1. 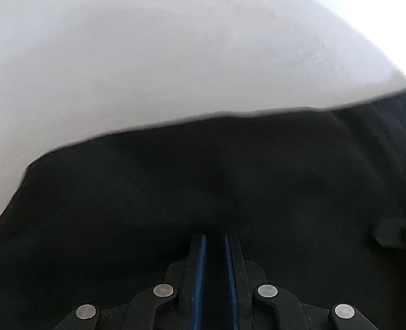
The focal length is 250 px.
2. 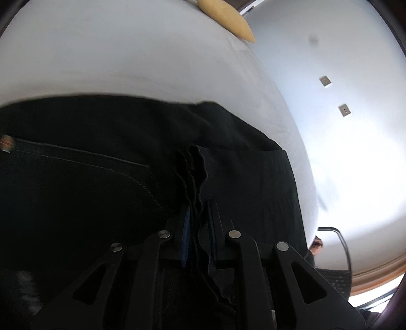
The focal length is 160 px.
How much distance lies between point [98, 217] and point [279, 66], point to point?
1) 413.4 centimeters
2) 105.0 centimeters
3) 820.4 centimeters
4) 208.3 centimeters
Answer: 4
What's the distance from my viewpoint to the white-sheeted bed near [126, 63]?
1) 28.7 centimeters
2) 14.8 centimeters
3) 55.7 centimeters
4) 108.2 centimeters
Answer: 2
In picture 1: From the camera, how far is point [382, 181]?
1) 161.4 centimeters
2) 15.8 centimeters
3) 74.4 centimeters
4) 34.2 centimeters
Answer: 2
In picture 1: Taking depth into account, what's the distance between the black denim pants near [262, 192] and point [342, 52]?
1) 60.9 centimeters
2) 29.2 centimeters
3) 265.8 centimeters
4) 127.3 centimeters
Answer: 2
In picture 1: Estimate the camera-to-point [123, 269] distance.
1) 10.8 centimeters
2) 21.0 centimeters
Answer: 1
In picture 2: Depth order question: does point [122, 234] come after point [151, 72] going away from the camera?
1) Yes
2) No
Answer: 2
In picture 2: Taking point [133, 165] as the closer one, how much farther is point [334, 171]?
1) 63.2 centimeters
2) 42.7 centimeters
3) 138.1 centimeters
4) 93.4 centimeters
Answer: 4
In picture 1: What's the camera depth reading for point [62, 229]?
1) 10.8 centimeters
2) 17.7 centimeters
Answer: 1
